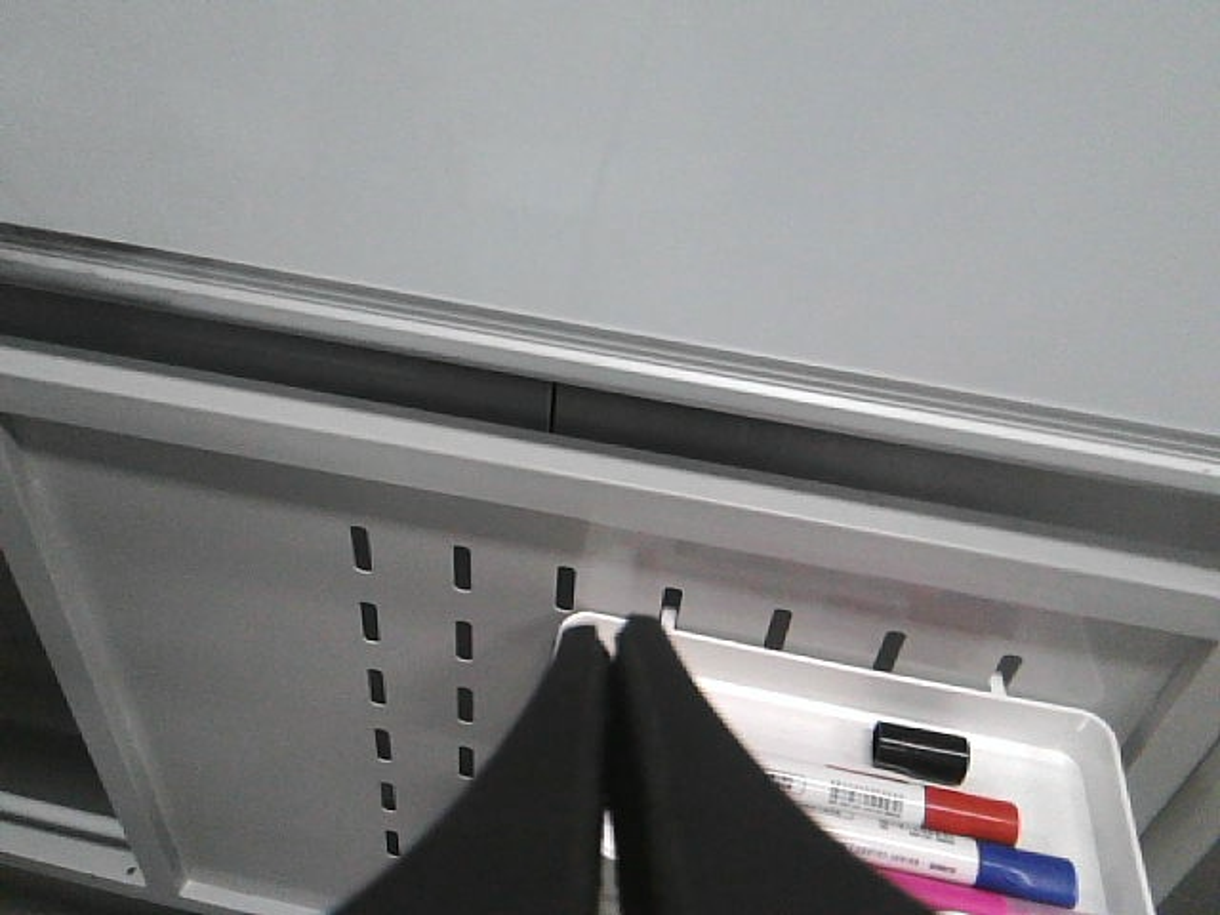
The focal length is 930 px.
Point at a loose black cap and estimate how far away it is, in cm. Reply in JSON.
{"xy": [925, 750], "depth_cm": 33.6}
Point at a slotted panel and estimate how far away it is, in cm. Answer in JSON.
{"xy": [231, 574], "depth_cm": 38.1}
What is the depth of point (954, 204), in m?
0.236
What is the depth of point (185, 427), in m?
0.322
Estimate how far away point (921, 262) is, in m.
0.247
